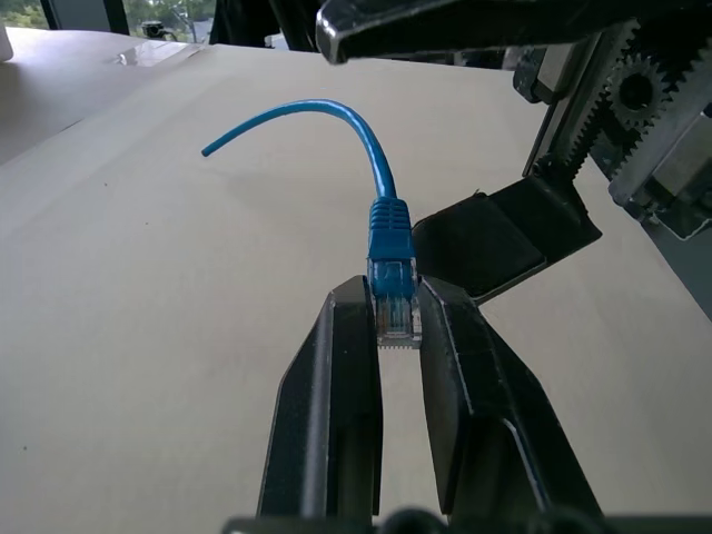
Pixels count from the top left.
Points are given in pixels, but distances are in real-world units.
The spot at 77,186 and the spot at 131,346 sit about 139 mm from each other.
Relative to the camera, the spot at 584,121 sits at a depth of 115 mm.
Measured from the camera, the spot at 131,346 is 167 mm away.
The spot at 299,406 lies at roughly 64 mm from the camera.
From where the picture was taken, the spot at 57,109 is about 349 mm away.
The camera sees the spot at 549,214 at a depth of 125 mm.
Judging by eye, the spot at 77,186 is 253 mm from the camera.
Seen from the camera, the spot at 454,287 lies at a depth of 90 mm.
